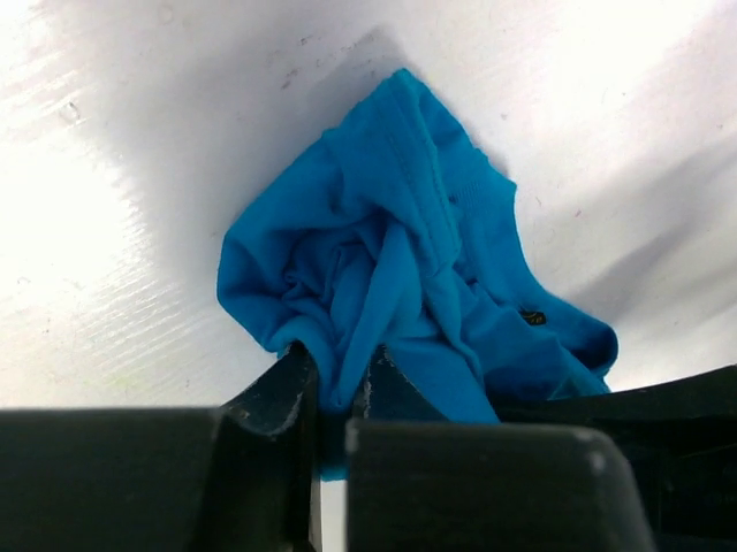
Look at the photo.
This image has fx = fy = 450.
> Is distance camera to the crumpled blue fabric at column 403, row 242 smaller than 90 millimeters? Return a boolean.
false
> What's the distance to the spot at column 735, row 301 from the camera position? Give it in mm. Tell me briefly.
The depth is 320 millimeters.
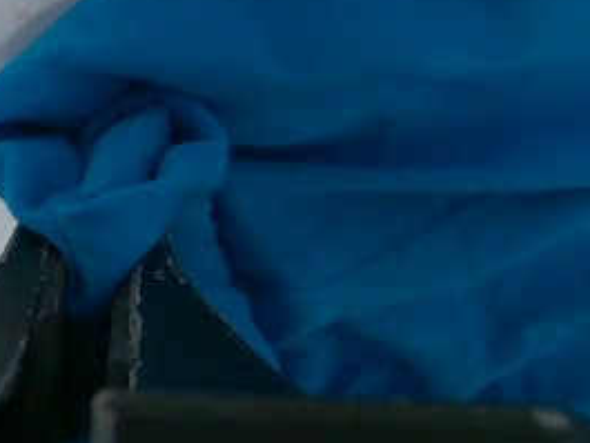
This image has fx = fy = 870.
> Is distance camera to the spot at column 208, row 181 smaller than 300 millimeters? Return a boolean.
true
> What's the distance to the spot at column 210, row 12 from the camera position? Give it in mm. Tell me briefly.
The depth is 132 millimeters.
